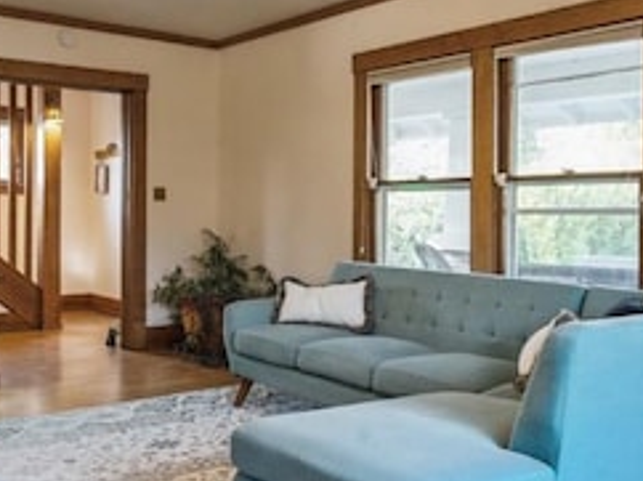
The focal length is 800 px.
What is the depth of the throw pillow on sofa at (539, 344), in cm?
320.7
